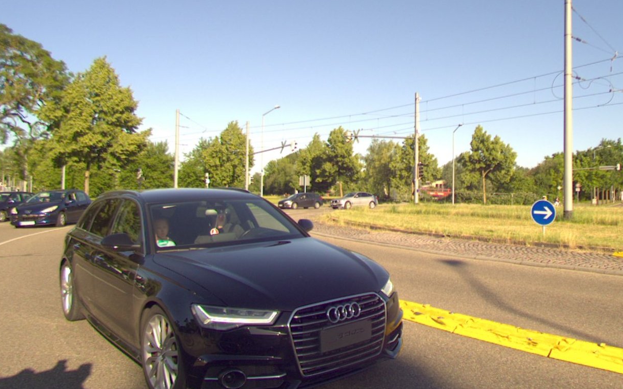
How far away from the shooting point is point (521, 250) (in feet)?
36.9

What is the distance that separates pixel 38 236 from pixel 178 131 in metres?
28.2

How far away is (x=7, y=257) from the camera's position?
13.4 metres

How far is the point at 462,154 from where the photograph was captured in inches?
2596

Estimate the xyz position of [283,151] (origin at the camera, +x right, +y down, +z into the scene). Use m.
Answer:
(-2.50, -4.02, 49.04)

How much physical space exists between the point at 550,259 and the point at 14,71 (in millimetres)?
49636

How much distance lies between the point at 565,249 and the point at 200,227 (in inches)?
321

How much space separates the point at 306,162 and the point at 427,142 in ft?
53.0

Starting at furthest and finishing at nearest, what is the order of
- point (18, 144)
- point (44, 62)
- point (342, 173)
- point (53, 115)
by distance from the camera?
point (342, 173)
point (18, 144)
point (44, 62)
point (53, 115)

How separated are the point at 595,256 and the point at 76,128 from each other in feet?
116

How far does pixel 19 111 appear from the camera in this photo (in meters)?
42.3

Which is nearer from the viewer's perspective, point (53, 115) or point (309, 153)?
point (53, 115)

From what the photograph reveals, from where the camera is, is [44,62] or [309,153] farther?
[309,153]

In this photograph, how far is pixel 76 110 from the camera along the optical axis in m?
39.0

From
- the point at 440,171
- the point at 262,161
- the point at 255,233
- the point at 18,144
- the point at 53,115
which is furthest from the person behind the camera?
the point at 440,171

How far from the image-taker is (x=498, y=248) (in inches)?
459

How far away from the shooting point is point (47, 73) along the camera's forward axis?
40.3 m

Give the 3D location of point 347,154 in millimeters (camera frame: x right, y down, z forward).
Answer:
(4376, -4554, 59378)

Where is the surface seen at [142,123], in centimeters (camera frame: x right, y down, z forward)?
(-1376, -573, 4367)

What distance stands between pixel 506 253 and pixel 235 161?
54.5 m

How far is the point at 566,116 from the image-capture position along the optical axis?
1893 centimetres

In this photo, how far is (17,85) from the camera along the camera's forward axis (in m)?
38.8

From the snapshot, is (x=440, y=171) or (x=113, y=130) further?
(x=440, y=171)
